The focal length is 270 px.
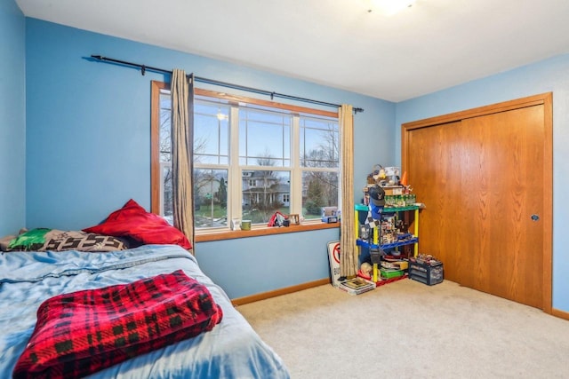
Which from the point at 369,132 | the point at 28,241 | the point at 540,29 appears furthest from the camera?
the point at 369,132

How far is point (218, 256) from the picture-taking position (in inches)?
107

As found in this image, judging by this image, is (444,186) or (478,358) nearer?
(478,358)

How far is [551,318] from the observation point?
2529 millimetres

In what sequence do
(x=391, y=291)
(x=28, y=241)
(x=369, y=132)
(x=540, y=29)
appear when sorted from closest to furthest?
1. (x=28, y=241)
2. (x=540, y=29)
3. (x=391, y=291)
4. (x=369, y=132)

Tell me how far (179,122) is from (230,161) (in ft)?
2.22

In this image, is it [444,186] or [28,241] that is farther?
[444,186]

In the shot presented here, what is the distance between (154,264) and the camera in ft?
4.85

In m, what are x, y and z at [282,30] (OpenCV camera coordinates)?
(-0.02, -1.29, 2.17)

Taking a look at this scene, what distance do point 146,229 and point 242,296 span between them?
1307mm

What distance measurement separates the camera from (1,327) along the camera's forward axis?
838 millimetres

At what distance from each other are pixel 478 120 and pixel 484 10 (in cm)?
165

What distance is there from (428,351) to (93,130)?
3.15 m

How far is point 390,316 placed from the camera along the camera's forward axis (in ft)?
8.36

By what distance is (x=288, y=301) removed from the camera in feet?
9.51

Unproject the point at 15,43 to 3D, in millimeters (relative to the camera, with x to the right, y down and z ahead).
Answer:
(-1857, -1013, 1854)

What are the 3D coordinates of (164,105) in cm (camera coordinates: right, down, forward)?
(-115, -81, 259)

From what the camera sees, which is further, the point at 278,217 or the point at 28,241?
the point at 278,217

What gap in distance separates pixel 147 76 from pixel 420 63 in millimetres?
2672

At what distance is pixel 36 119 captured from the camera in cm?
204

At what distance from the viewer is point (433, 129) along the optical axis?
146 inches

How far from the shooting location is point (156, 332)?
2.47 feet

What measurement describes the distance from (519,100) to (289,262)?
9.95 ft
